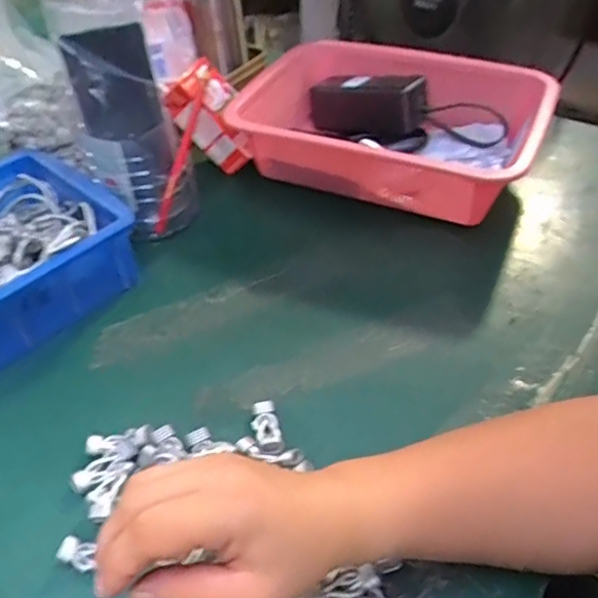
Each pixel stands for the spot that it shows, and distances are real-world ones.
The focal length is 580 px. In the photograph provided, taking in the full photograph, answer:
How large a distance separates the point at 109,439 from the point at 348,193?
1.093 ft

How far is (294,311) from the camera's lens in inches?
19.38

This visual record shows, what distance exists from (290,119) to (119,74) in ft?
0.717

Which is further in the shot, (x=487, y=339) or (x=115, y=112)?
(x=115, y=112)

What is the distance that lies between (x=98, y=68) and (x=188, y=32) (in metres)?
0.184

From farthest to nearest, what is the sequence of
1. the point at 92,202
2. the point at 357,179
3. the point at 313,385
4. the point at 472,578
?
the point at 357,179 > the point at 92,202 > the point at 313,385 > the point at 472,578

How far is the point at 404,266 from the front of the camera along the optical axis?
0.637m

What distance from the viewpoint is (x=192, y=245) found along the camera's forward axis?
592 mm

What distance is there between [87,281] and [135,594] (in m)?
0.285

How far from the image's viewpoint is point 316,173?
1.912 ft

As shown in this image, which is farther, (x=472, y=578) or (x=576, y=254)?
(x=576, y=254)

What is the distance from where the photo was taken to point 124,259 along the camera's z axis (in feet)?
1.636

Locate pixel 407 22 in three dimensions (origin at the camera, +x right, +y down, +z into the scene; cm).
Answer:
(14.5, -37.1, 78.0)

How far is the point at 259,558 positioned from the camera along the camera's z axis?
0.256 m

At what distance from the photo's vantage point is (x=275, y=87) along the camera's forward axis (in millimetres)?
643

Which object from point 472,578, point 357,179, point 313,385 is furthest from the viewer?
point 357,179

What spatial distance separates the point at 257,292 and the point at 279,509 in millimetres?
265

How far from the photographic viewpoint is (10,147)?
56.6 centimetres

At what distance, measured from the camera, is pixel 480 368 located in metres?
0.446

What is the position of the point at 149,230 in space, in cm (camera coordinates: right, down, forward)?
(-14.4, -6.6, 56.3)

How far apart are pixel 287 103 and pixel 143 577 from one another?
21.07 inches

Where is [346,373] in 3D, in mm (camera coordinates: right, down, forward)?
(37, 57, 445)
